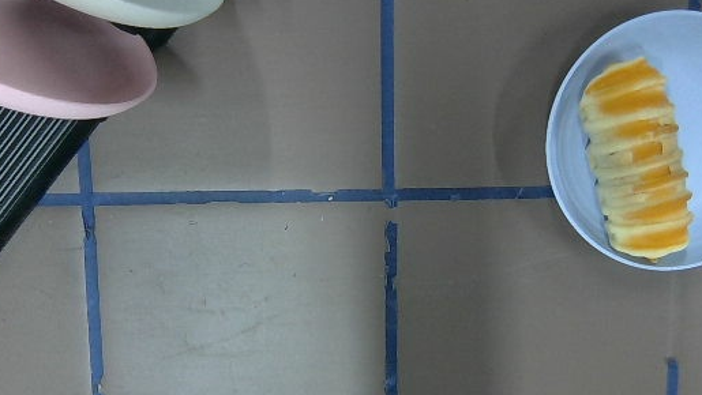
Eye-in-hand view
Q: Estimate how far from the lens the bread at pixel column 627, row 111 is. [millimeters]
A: Its depth is about 463 millimeters.
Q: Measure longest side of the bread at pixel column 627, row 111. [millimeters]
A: Around 154 millimeters long.
